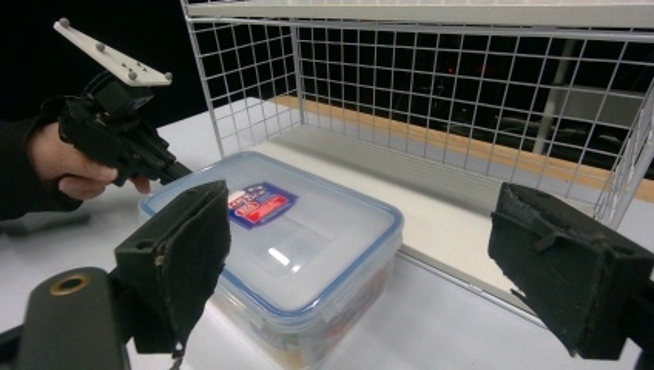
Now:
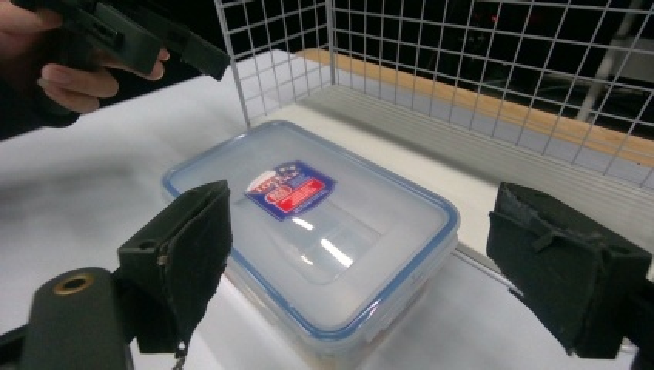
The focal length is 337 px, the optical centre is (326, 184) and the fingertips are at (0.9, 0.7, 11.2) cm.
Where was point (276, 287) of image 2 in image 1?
[244, 282]
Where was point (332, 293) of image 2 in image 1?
[291, 284]
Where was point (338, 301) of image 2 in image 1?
[297, 289]
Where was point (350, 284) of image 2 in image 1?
[307, 276]
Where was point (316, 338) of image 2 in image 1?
[278, 317]
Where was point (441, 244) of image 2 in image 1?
[388, 239]
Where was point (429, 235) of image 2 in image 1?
[377, 233]
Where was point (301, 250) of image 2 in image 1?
[265, 252]
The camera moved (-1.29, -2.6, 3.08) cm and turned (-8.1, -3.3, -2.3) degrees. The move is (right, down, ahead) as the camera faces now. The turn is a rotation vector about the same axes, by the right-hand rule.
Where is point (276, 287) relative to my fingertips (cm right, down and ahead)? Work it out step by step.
Same point in image 1: (244, 282)
Lens distortion: small
Corrected for the turn = (244, 282) rotated by (8.1, 3.3, 2.3) degrees = (264, 228)
Parallax in y = 228 - 287 = -59 px
Pixels from centre = 228 - 184 = 44 px
Depth = (focal length · move down - pixels from centre · move ahead) / parallax = (337 · (-2.6) - 44 · 3.08) / (-59) = (-876.2 - 135.52) / (-59) = -1011.72 / (-59) = 17.1 cm
Right of the camera = (x - centre x) · depth / focal length = (276 - 326) · 17.1 / 337 = -2.5 cm
Down from the camera = (y - centre y) · depth / focal length = (287 - 184) · 17.1 / 337 = 5.2 cm
Offset = (right, down, depth) - fingertips = (-2.5, 5.2, 17.1) - (0.9, 0.7, 11.2) = (-3.4, 4.5, 5.9) cm
Would closing now pinch that exact spot? no
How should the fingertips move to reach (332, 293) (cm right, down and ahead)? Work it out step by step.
Same point in image 1: (291, 284)
Lens distortion: small
Corrected for the turn = (291, 284) rotated by (8.1, 3.3, 2.3) degrees = (308, 233)
Parallax in y = 233 - 293 = -60 px
Pixels from centre = 233 - 184 = 49 px
Depth = (focal length · move down - pixels from centre · move ahead) / parallax = (337 · (-2.6) - 49 · 3.08) / (-60) = (-876.2 - 150.92) / (-60) = -1027.12 / (-60) = 17.1 cm
Right of the camera = (x - centre x) · depth / focal length = (332 - 326) · 17.1 / 337 = 0.3 cm
Down from the camera = (y - centre y) · depth / focal length = (293 - 184) · 17.1 / 337 = 5.5 cm
Offset = (right, down, depth) - fingertips = (0.3, 5.5, 17.1) - (0.9, 0.7, 11.2) = (-0.6, 4.8, 5.9) cm
Would closing now pinch that exact spot? no
